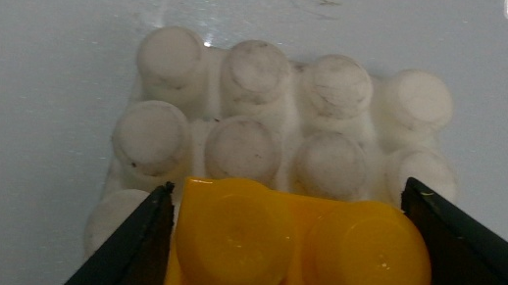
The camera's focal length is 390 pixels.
Next target the yellow block at [295, 250]: what gripper-frame move gets the fingertips there? Give it in m. No need to be exact.
Answer: Right by 0.00 metres, down by 0.00 metres, back by 0.02 metres
